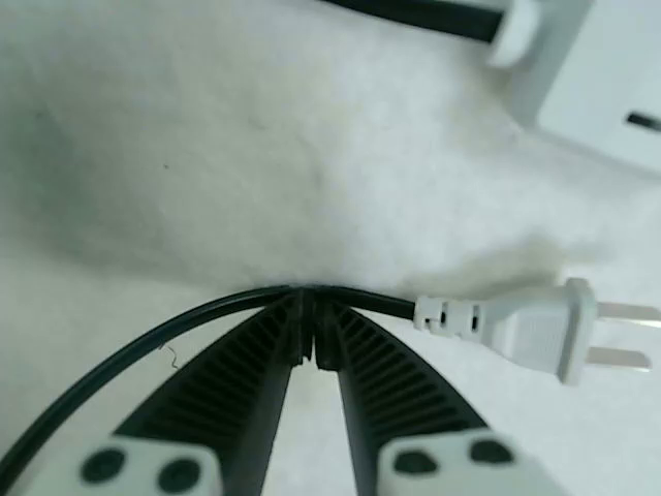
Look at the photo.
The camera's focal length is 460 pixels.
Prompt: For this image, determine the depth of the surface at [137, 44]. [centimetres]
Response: 11.2 cm

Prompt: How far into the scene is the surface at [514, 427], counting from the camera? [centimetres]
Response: 17.4 cm

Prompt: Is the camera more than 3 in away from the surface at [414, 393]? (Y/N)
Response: Y

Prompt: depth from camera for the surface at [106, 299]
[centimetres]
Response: 14.9 cm

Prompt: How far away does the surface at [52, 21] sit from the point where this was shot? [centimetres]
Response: 10.9 cm

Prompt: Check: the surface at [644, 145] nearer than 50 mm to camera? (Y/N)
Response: N

